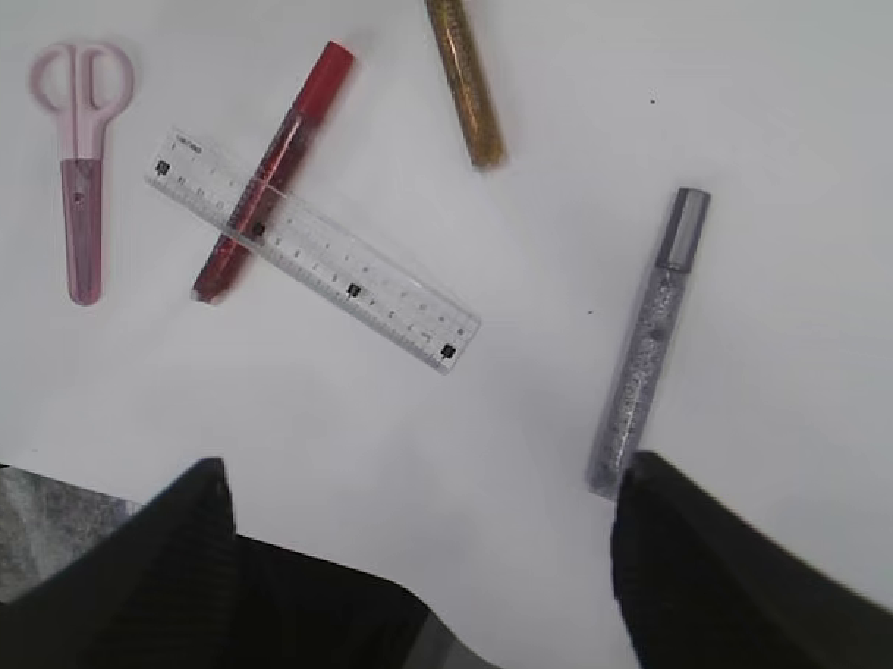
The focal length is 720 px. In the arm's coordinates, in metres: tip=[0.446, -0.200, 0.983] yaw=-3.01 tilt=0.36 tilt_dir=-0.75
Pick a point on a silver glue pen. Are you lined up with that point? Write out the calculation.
Silver glue pen: pixel (626, 411)
Going straight down, the gripper lands at: (518, 317)
Gap right in the picture ≈ 0.045 m
Gap up in the picture ≈ -0.035 m
Picture right, in the arm's axes = (cos(yaw), sin(yaw)) = (cos(-3.01), sin(-3.01)) = (-0.991, -0.131)
Picture up, in the arm's axes = (-sin(yaw), cos(yaw)) = (0.131, -0.991)
Move = gap right × picture right + gap up × picture up = 0.045 × (-0.991, -0.131) + (-0.035) × (0.131, -0.991) = (-0.049, 0.029) m
New position = tip + move = (0.446, -0.200) + (-0.049, 0.029) = (0.397, -0.171) m
Distance to move = √((-0.049)² + 0.029²) = 0.057 m
Lined up (within 0.02 m)? 0.057 ≥ 0.02, so no
